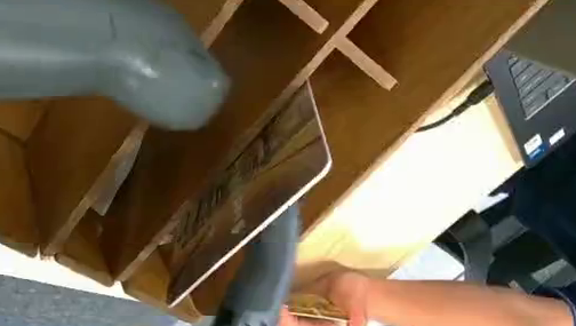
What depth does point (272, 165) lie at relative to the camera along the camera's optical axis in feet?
0.373

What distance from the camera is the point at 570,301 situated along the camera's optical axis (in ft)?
1.765

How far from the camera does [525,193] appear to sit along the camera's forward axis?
2.171 ft

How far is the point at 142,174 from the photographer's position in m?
0.157

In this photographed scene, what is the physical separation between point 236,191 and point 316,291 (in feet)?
1.230

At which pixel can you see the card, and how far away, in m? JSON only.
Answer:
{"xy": [249, 200], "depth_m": 0.111}

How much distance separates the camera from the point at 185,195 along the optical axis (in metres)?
0.139

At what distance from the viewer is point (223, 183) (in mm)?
129

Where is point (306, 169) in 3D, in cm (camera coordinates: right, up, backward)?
(0.3, -0.2, -10.0)

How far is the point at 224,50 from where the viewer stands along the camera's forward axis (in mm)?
150

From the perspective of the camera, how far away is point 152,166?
0.155m

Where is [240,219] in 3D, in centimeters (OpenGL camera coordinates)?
(-1.1, -1.3, -11.0)

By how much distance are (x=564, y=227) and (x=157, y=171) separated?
593 millimetres

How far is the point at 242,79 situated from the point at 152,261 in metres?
0.072

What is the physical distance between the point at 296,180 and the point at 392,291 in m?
0.421
